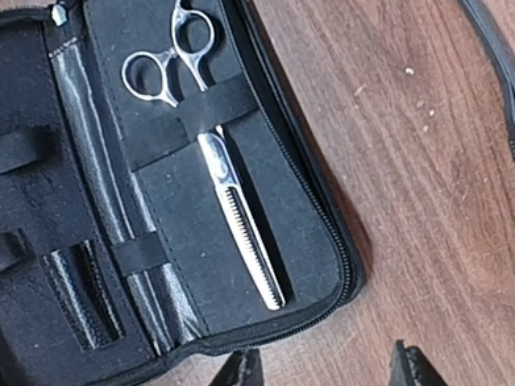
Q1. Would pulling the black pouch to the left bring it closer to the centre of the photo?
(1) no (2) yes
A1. (1)

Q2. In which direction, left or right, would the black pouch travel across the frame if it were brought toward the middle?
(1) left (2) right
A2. (2)

